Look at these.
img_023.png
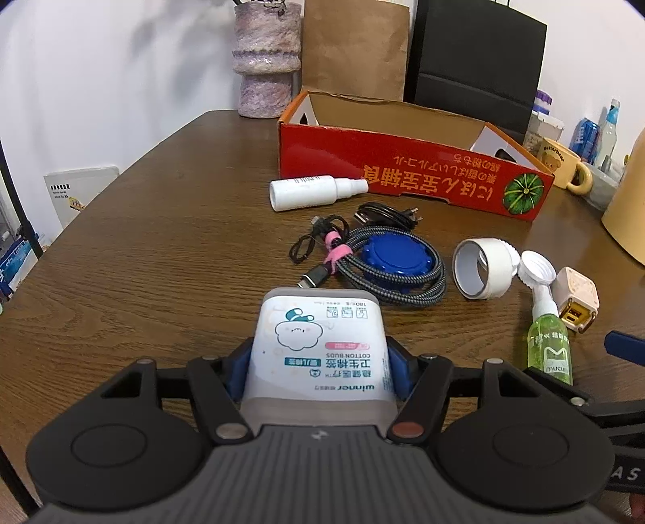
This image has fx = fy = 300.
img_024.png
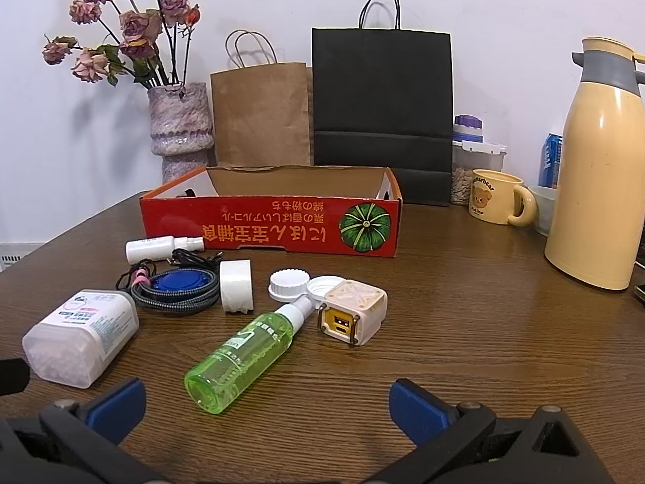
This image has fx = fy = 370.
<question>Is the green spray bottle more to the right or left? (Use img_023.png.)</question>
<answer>right</answer>
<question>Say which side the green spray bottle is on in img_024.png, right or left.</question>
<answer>left</answer>
